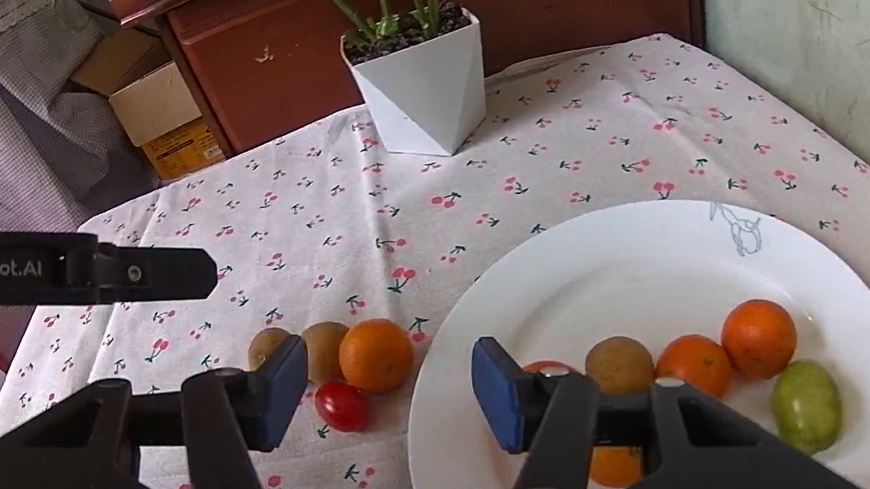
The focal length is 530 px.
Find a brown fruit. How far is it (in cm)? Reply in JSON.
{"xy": [320, 337], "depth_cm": 23.2}
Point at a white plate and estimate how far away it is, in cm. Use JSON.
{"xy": [653, 273], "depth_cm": 21.7}
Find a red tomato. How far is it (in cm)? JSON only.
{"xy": [340, 405], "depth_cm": 21.1}
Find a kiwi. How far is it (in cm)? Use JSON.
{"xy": [617, 363], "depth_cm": 16.9}
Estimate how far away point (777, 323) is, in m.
0.15
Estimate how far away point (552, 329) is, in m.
0.22
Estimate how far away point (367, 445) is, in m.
0.21
